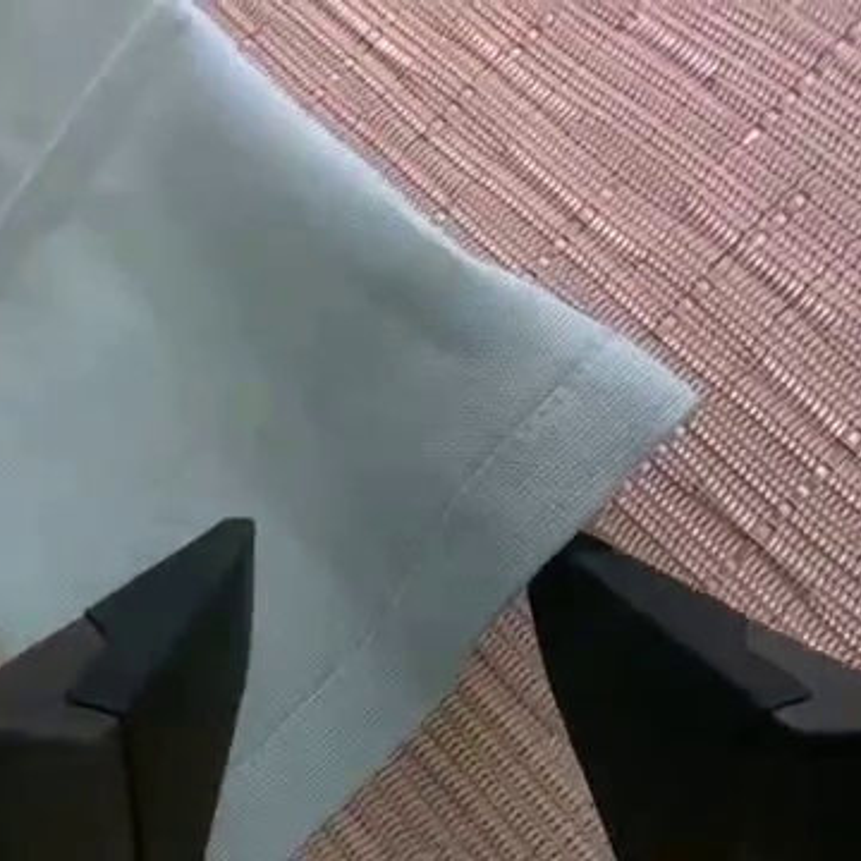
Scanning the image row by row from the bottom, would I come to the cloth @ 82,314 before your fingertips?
no
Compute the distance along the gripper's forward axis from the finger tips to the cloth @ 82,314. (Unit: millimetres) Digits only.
64
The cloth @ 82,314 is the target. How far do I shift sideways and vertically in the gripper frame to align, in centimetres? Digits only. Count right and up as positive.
-6.5, 2.2
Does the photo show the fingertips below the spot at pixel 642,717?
no
